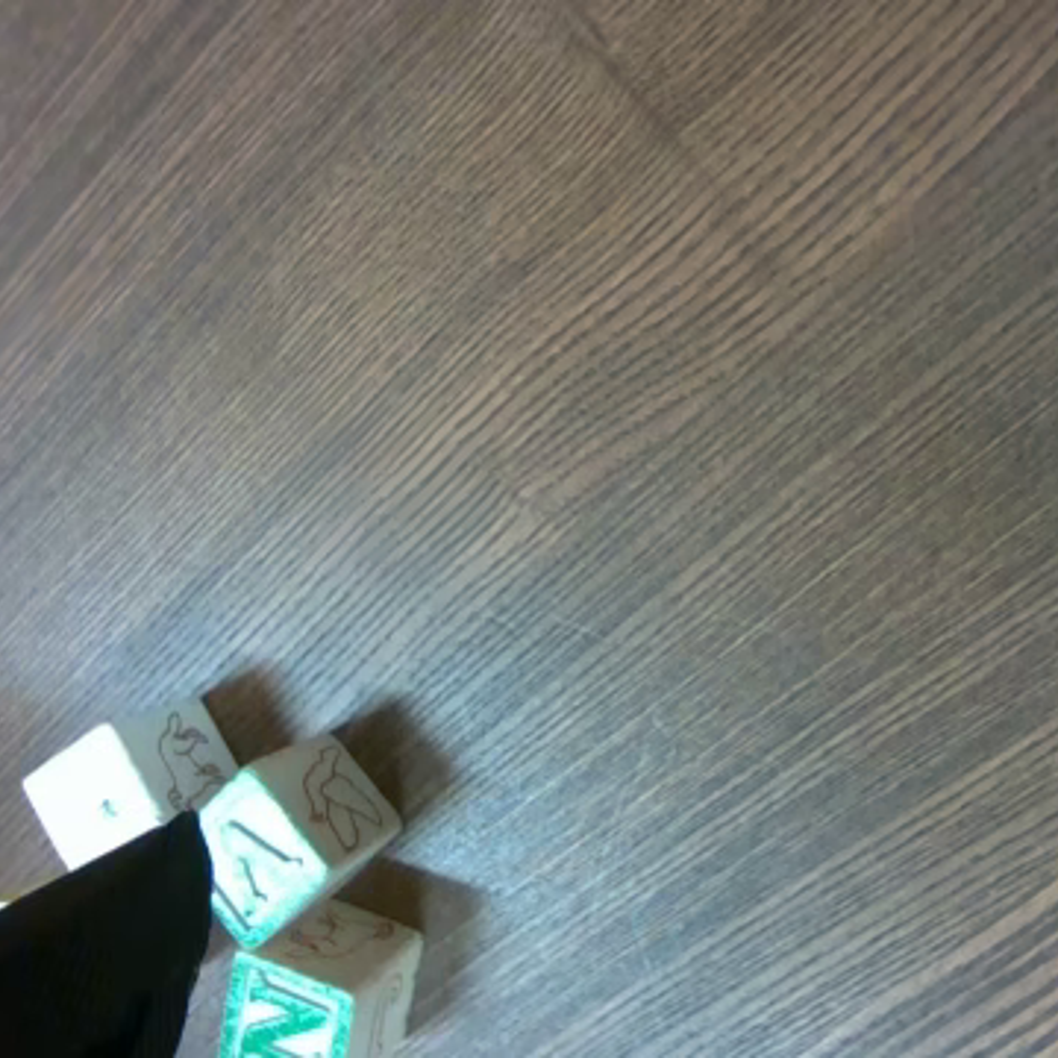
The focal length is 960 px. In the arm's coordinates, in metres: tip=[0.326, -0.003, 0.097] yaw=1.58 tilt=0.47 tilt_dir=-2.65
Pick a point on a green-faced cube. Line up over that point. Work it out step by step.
Green-faced cube: pixel (298, 821)
Going straight down, the gripper lands at: (789, 685)
Gap right in the image ~ -0.098 m
Gap up in the image ~ -0.028 m
Image right, in the arm's axes = (cos(yaw), sin(yaw)) = (cos(1.58), sin(1.58)) = (-0.009, 1.000)
Image up, in the arm's axes = (-sin(yaw), cos(yaw)) = (-1.000, -0.009)
Move = gap right * image right + gap up * image up = -0.098 * (-0.009, 1.000) + (-0.028) * (-1.000, -0.009) = (0.029, -0.098) m
Goal = tip + move = (0.326, -0.003) + (0.029, -0.098) = (0.355, -0.101) m
Distance to move = sqrt(0.029**2 + (-0.098)**2) = 0.102 m
Lined up already (within 0.02 m)? 0.102 >= 0.02, so no
